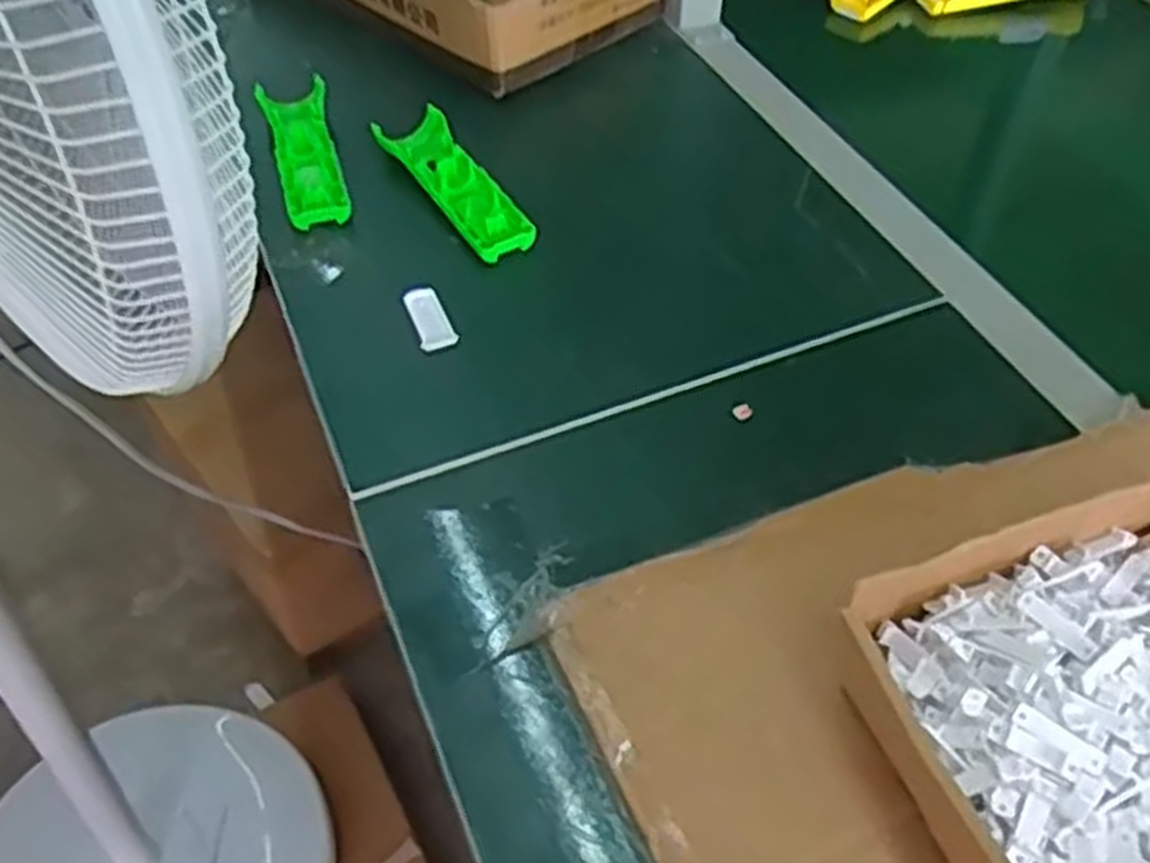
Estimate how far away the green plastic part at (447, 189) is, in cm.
72.1
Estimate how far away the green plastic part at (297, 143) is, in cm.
74.5
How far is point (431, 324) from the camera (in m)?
0.635
